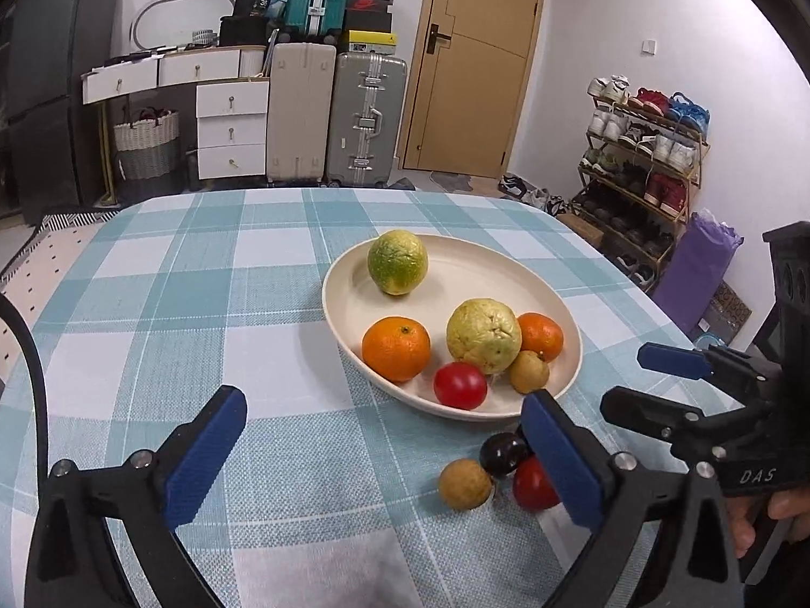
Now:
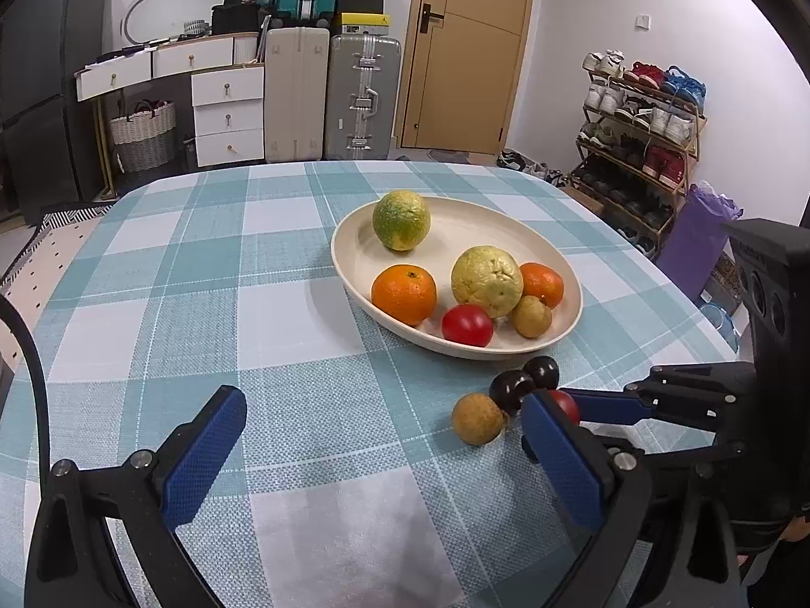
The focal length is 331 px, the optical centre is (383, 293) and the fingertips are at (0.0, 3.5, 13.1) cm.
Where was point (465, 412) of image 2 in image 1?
[452, 481]
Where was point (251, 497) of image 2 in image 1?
[233, 552]
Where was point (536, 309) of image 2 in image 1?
[534, 365]
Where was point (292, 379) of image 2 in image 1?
[277, 433]
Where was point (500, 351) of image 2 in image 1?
[493, 414]
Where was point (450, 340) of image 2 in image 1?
[441, 403]
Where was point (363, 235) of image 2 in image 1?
[357, 277]
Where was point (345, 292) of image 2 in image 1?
[335, 340]
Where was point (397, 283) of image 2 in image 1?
[389, 339]
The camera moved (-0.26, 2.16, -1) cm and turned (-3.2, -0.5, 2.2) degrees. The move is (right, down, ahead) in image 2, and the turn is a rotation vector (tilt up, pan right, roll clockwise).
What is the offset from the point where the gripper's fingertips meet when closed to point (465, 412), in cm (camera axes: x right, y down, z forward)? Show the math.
Match in image 1: (452, 481)
Lens distortion: too large to triangulate
Depth by eye ≈ 15.4 cm
Right of the camera ≈ 4.1 cm
Down from the camera ≈ 6.0 cm
From the fingertips = (right, down, depth) − fingertips = (4.1, 6.0, 15.4) − (0.0, 3.5, 13.1) = (4.1, 2.5, 2.3) cm
Is that point where the fingertips would close? no
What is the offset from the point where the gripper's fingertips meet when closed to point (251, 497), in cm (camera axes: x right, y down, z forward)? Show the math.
Match in image 1: (233, 552)
Lens distortion: too large to triangulate
Depth by eye ≈ 12.4 cm
Right of the camera ≈ -6.2 cm
Down from the camera ≈ 9.6 cm
From the fingertips = (right, down, depth) − fingertips = (-6.2, 9.6, 12.4) − (0.0, 3.5, 13.1) = (-6.2, 6.1, -0.7) cm
Is that point where the fingertips would close? no
